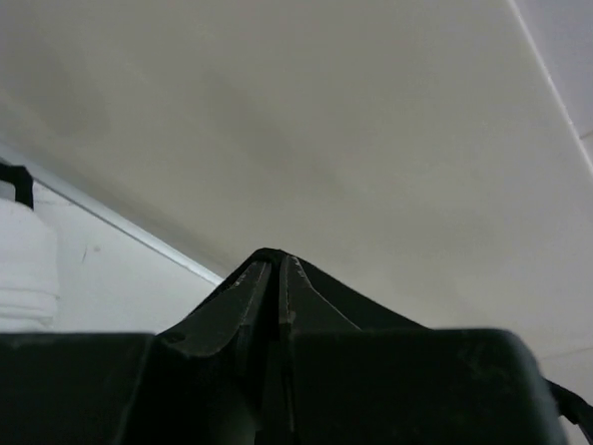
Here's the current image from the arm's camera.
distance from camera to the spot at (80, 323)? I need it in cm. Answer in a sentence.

The estimated depth of the spot at (80, 323) from the camera is 47.1cm.

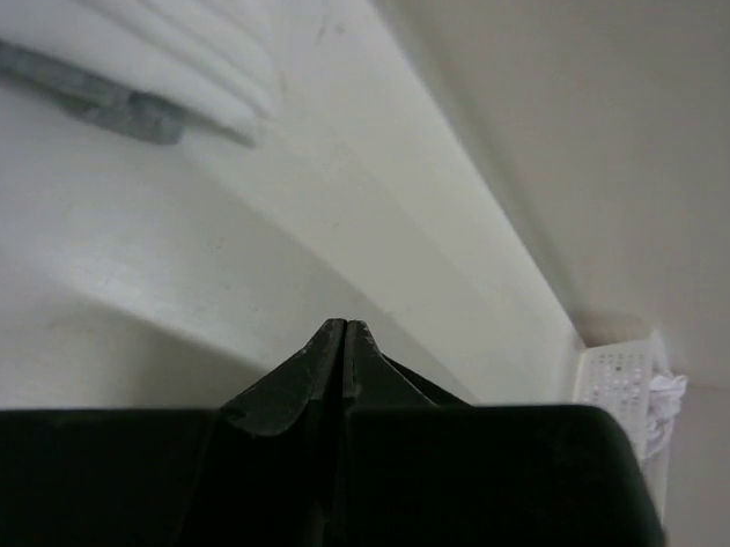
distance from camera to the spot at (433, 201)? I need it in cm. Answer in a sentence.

The estimated depth of the spot at (433, 201) from the camera is 41.5cm.

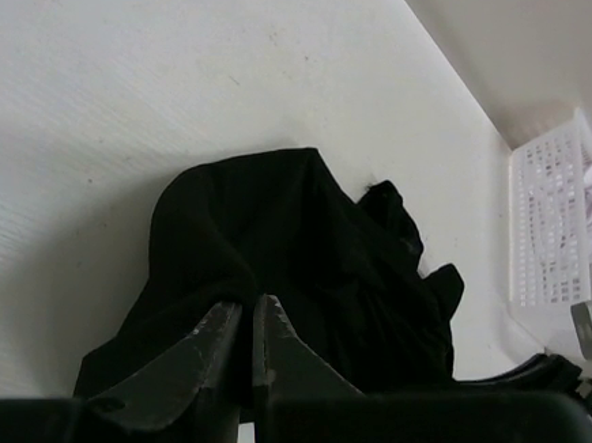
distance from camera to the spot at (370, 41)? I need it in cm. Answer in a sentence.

The estimated depth of the spot at (370, 41) from the camera is 54.2cm.

